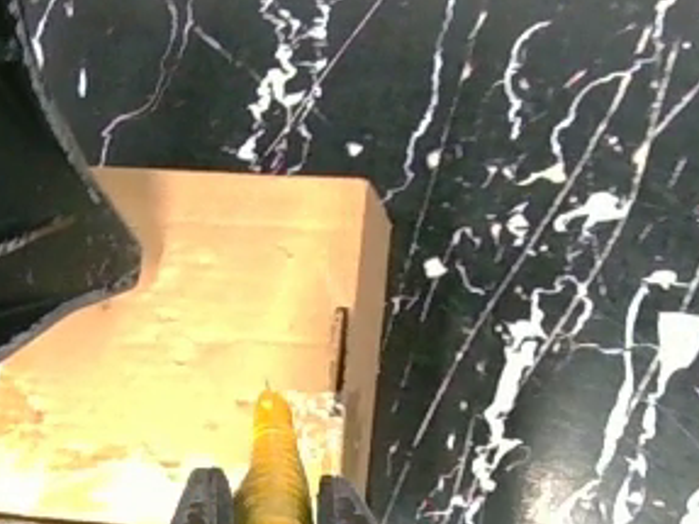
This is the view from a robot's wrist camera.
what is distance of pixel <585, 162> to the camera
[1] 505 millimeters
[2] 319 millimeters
2
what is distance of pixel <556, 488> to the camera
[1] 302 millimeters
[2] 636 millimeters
1
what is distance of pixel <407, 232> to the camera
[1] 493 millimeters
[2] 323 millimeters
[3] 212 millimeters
2
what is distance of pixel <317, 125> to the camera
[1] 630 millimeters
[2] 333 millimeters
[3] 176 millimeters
2
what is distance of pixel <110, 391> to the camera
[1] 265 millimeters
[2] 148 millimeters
1
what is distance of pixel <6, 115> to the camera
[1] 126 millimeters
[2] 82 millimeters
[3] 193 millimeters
3
